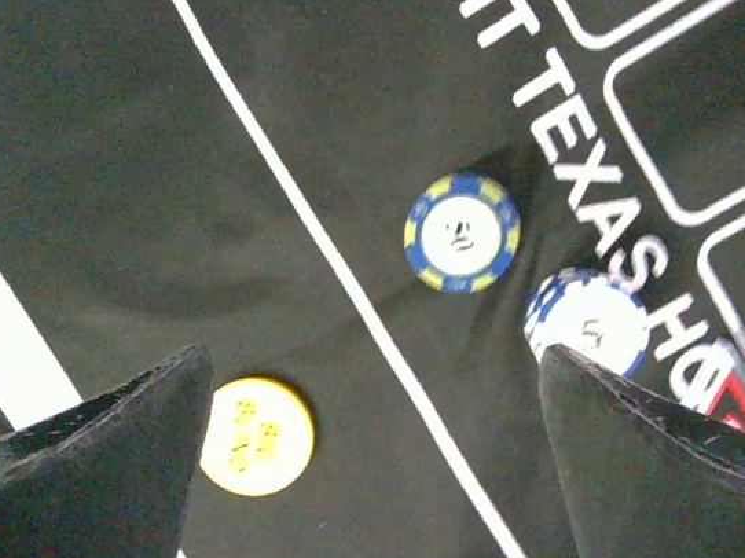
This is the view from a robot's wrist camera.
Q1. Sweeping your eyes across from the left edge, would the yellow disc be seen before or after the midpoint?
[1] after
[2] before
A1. 2

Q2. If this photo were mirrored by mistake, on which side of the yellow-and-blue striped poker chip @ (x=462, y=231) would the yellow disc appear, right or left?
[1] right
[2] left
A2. 1

